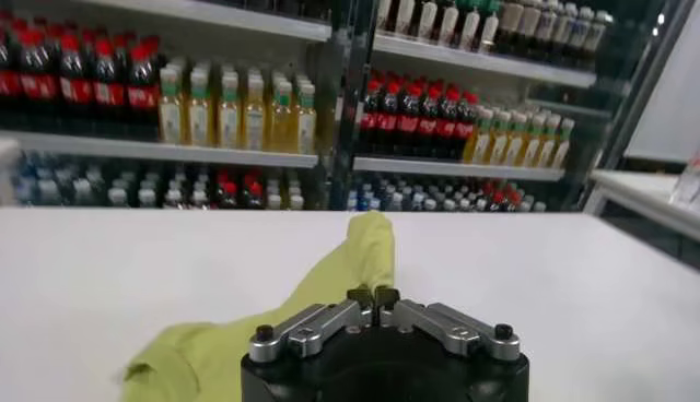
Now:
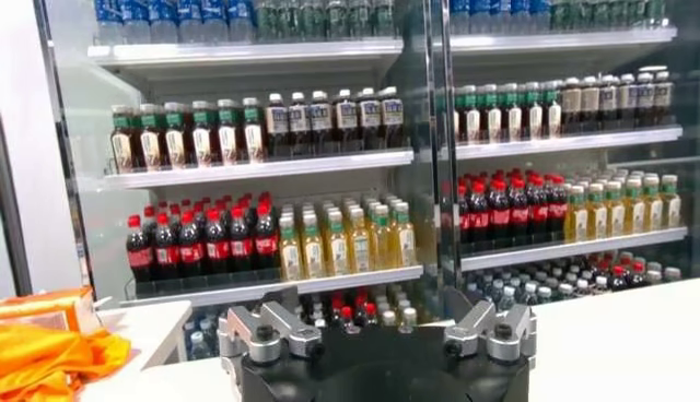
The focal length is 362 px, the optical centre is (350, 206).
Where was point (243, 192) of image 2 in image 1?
[124, 28]
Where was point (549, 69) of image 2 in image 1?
out of view
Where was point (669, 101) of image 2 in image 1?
[596, 46]
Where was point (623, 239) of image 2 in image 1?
[512, 170]
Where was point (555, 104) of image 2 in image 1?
[494, 16]
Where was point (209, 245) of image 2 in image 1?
[63, 81]
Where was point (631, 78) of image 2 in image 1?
[574, 9]
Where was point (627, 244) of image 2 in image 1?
[514, 175]
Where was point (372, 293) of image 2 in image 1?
[264, 175]
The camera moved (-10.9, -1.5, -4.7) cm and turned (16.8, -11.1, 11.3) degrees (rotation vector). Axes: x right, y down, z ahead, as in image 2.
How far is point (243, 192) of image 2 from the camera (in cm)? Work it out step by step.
Same point in image 1: (124, 28)
Lens distortion: small
With the camera's turn undone = (124, 28) rotated by (-16.8, 11.1, -11.3) degrees = (209, 188)
Disparity in x = 209 - 243 = -34 px
Pixels from centre = 209 - 350 = -141 px
Depth = (focal length * move right - pixels from centre * move ahead) / disparity = (362 * (-10.9) - (-141) * (-4.7)) / (-34) = (-3945.8 - 662.7) / (-34) = -4608.5 / (-34) = 135.5 cm
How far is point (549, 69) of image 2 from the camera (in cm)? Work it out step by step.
Same point in image 1: out of view, so can't triangulate
Estimated depth ~ 148.1 cm
